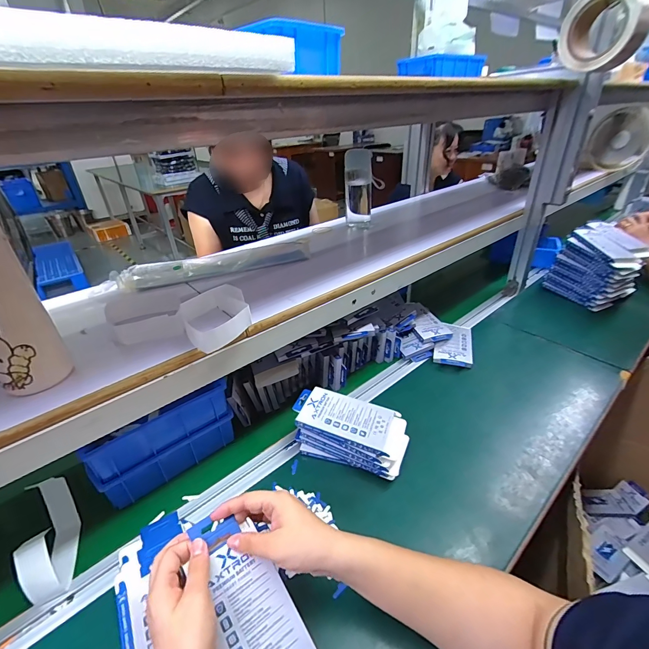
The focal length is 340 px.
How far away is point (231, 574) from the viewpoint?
0.354 metres

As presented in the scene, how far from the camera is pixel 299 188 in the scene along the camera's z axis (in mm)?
1138

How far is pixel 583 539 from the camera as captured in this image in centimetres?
48.0

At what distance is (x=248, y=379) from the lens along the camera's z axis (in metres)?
0.594

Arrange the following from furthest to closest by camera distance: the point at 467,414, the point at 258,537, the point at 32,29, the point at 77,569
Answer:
the point at 467,414 → the point at 77,569 → the point at 258,537 → the point at 32,29

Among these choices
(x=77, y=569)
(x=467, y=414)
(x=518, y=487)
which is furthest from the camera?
(x=467, y=414)

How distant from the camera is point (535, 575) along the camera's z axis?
2.363 feet

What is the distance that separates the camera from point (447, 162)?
150.2 cm

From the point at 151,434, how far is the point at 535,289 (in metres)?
1.020

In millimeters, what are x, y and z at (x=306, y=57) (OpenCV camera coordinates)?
(-23, -353, 452)

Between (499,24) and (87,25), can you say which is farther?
(499,24)

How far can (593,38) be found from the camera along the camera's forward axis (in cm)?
66.2

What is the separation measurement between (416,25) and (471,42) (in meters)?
0.165

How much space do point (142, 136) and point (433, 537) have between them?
0.551 meters

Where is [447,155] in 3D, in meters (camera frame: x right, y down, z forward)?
(0.536, -0.741, 1.499)

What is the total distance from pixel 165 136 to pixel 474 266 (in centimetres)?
123.3

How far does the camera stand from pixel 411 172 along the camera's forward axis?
3.451 feet

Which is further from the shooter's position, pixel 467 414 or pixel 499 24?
pixel 499 24

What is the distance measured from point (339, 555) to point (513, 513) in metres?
0.267

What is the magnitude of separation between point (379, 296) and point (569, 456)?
0.384m

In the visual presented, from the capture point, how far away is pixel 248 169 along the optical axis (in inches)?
37.87

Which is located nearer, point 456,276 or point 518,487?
point 518,487

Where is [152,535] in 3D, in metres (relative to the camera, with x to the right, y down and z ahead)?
(-0.225, 0.276, 0.447)
